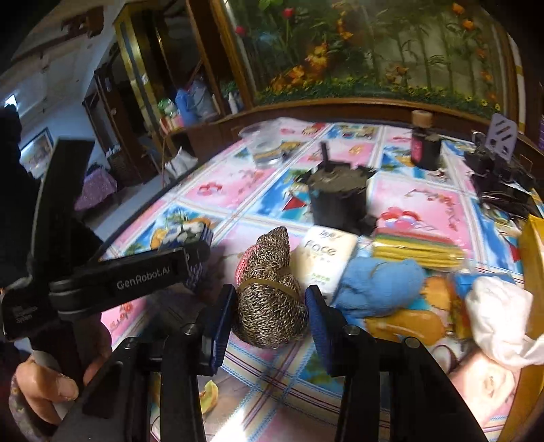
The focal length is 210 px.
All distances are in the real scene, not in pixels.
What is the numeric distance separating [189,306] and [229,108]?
1.621m

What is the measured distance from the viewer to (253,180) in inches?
13.70

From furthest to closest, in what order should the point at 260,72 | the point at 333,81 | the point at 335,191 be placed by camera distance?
1. the point at 260,72
2. the point at 333,81
3. the point at 335,191

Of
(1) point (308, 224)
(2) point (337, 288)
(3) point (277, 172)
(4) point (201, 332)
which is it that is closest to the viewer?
(4) point (201, 332)

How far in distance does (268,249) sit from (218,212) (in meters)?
0.183

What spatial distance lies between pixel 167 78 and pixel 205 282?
239.8 cm

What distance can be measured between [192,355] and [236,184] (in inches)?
12.37

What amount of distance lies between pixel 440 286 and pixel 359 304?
0.085 m

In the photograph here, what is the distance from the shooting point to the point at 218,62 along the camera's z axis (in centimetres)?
115.2

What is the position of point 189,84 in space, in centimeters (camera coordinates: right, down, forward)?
(-71.6, -136.4, 142.5)

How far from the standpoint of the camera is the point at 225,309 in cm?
9.6

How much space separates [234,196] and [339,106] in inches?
41.88

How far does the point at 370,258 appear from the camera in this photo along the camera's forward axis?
13.5 centimetres

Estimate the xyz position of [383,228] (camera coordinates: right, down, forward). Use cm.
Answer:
(11.9, -0.7, 19.5)

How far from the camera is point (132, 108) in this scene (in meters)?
2.500

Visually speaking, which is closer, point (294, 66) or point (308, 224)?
point (308, 224)

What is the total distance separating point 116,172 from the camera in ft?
10.244

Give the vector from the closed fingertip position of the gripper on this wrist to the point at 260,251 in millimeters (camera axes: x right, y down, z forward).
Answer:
(-6, -26, 2)

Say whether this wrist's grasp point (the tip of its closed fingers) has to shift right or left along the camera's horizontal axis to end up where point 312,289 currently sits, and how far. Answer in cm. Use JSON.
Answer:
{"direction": "right", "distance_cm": 2.4}

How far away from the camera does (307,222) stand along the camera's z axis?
9.19 inches

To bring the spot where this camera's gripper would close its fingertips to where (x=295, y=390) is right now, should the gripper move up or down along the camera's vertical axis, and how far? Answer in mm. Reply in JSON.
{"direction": "down", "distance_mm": 67}

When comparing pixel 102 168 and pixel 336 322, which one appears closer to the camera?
pixel 336 322

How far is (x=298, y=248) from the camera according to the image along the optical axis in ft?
0.589

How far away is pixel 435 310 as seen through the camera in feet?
0.385

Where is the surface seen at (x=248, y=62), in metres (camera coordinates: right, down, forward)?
(-0.143, -1.232, 1.109)

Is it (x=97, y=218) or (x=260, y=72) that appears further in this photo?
(x=97, y=218)

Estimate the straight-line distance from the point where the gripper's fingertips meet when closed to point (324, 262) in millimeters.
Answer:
55
